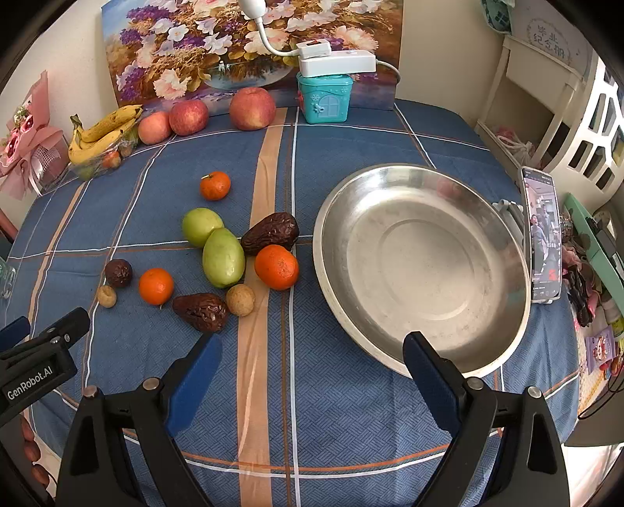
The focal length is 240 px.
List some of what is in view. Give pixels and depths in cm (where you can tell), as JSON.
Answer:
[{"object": "phone", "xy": [542, 234]}, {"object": "steel bowl", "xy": [503, 234], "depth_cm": 21.3}, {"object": "teal box", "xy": [324, 98], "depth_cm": 30.7}]

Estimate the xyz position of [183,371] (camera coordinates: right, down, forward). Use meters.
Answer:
(-0.046, 0.037, 0.071)

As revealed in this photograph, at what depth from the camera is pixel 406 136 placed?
0.337m

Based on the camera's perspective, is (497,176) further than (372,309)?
Yes

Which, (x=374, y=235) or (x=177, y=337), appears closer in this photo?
(x=177, y=337)

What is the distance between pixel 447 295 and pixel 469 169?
0.799 feet

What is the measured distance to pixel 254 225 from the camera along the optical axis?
22.6 centimetres

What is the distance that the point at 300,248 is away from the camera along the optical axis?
234 millimetres

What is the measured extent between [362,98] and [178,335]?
18.92 inches

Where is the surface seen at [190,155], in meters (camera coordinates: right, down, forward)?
(-0.190, -0.178, 0.314)

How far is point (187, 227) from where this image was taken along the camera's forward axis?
0.215 m

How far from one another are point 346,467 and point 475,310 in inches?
7.46

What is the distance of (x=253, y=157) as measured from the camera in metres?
0.296

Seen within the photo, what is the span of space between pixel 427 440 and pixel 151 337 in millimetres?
267

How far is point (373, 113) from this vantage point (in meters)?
0.376

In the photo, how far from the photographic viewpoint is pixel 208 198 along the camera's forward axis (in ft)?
0.843

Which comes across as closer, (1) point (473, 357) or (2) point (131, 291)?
(1) point (473, 357)

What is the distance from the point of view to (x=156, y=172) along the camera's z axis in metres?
0.301
